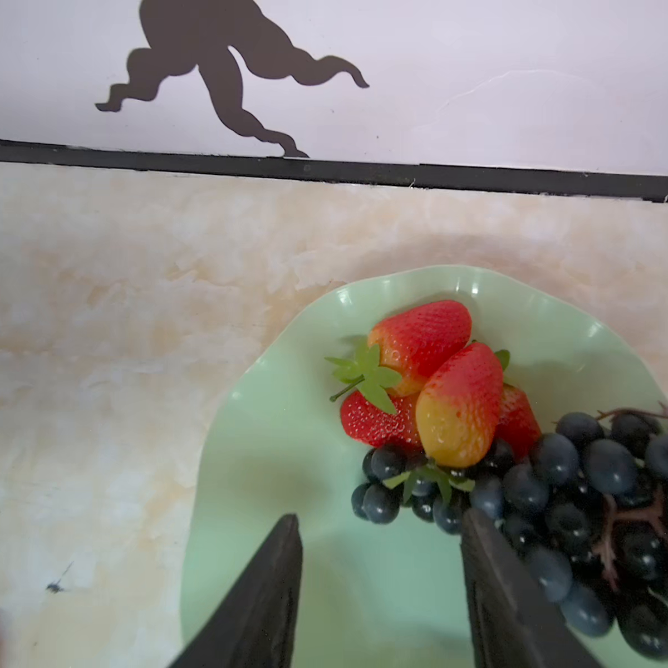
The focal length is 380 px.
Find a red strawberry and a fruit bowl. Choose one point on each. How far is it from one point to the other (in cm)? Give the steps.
Red strawberry: pixel (419, 337), depth ≈ 18.2 cm
Fruit bowl: pixel (382, 604), depth ≈ 19.8 cm
Difference across the image ≈ 13.4 cm
Depth difference = 19.8 - 18.2 = 1.6 cm
Straight-line distance = sqrt(difference across the image^2 + depth difference^2) = sqrt(13.4^2 + 1.6^2) = 13.5 cm
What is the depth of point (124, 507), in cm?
23.0
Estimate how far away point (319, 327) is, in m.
0.20
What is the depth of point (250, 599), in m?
0.07
